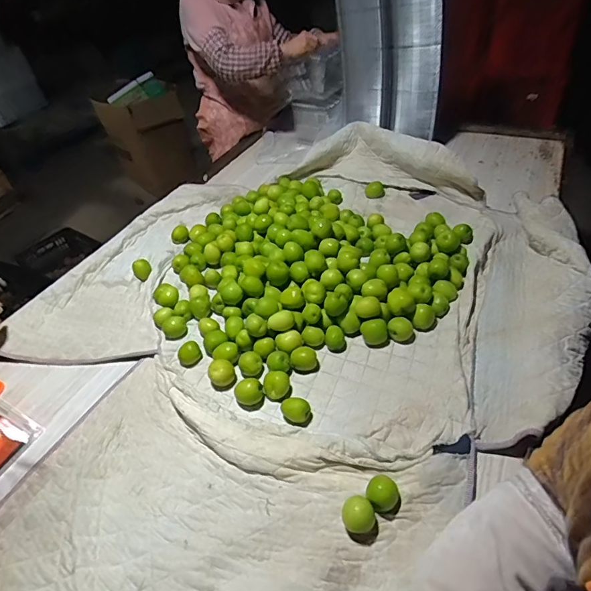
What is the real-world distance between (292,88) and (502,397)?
1327 mm

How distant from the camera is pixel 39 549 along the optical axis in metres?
0.71

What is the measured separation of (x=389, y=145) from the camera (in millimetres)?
1437

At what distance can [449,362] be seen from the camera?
901mm

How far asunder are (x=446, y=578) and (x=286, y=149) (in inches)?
61.85

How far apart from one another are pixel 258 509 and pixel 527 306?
0.74 meters

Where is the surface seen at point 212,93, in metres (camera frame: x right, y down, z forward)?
(-0.333, -0.814, 1.738)

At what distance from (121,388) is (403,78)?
1.36m

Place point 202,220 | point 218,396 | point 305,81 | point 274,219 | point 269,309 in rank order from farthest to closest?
point 305,81
point 202,220
point 274,219
point 269,309
point 218,396

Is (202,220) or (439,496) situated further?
(202,220)

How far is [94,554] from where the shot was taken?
69.2cm

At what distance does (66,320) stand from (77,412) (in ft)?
1.00

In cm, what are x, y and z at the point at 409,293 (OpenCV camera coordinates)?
(25.7, -0.6, 97.2)

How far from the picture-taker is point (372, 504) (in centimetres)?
68.9

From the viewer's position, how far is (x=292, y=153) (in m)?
1.70

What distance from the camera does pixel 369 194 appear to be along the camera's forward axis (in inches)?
55.89

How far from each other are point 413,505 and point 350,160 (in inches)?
44.47

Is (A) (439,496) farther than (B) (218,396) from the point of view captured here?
No

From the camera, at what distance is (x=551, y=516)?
1.275 feet

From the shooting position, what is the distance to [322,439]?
77.6cm

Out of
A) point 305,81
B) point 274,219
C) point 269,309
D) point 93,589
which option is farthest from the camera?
point 305,81

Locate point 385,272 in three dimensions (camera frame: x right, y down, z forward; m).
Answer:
(0.214, -0.055, 1.023)

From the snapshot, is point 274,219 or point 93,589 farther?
point 274,219
